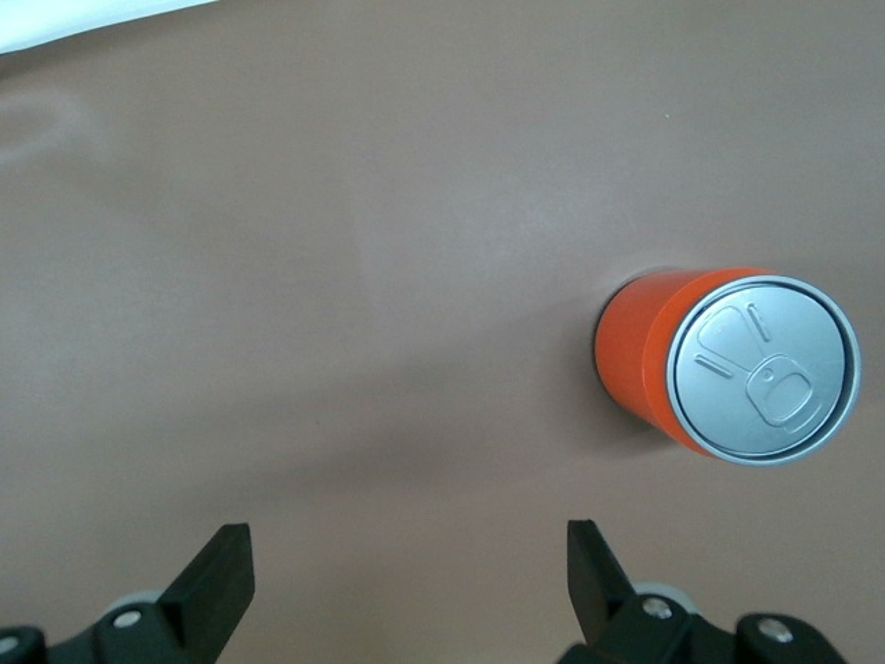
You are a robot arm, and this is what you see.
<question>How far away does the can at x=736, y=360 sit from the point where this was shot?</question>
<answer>Approx. 45.2 cm</answer>
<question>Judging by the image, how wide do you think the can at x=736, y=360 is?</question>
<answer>Approx. 16.3 cm</answer>
